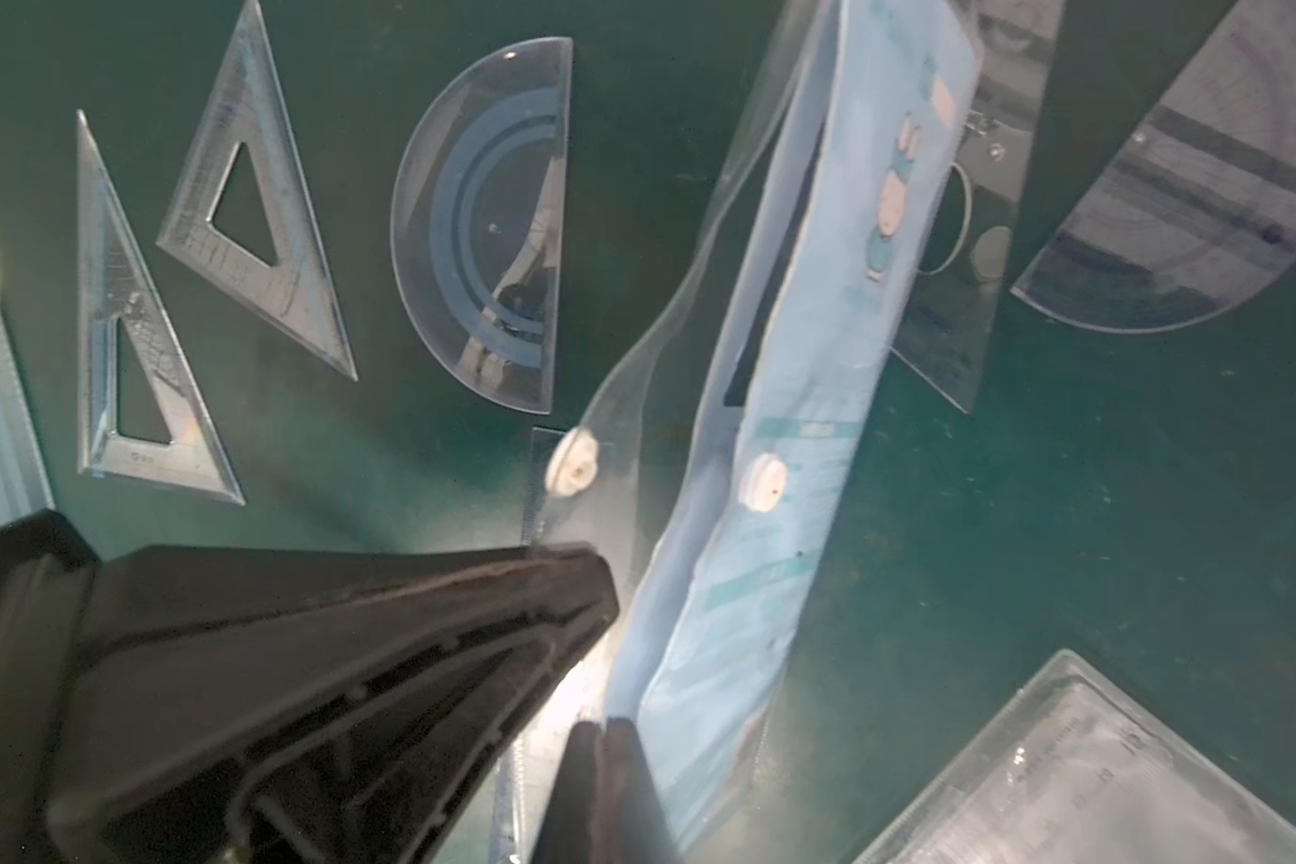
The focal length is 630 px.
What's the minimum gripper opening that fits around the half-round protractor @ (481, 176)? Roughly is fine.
57 mm.
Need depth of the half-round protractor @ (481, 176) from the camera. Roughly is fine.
200 mm.
